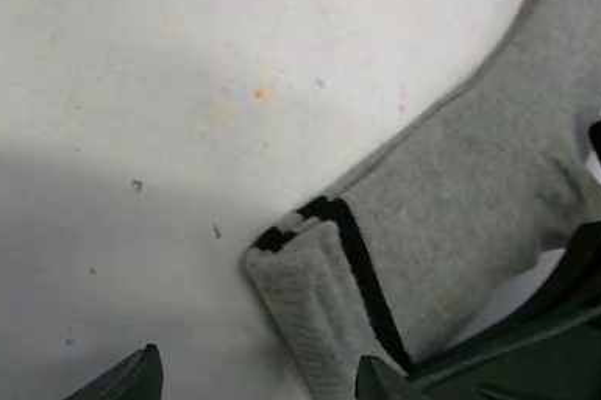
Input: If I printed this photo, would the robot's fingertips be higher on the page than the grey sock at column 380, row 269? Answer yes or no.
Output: No.
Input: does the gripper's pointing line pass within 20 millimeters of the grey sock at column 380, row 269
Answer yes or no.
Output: No.
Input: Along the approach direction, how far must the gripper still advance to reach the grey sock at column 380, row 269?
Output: Around 5.2 centimeters.
